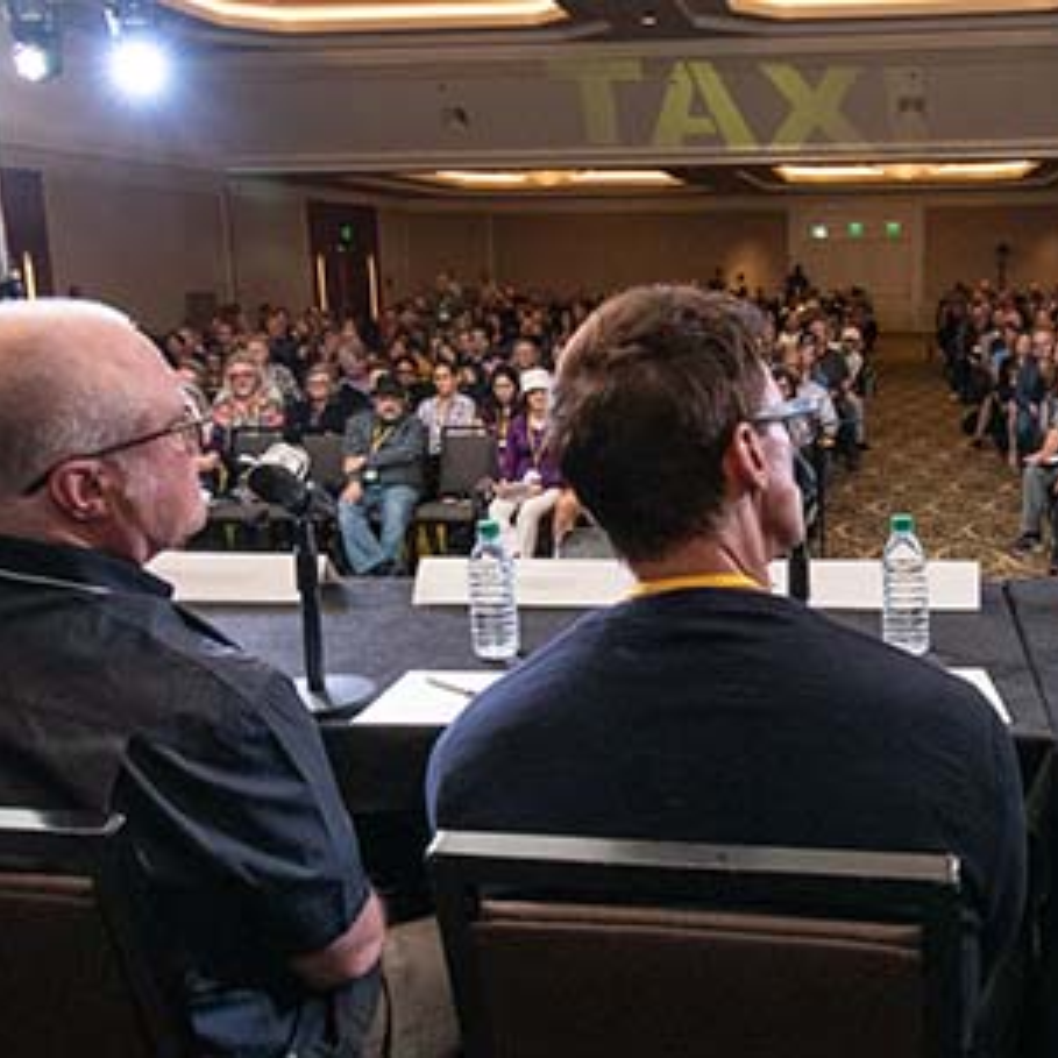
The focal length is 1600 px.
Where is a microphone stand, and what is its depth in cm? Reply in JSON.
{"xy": [312, 626], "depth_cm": 171.1}
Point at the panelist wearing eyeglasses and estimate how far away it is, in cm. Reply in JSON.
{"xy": [724, 644], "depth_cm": 107.7}
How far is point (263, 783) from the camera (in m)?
1.166
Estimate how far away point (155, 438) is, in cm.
128.9
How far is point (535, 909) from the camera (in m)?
1.027
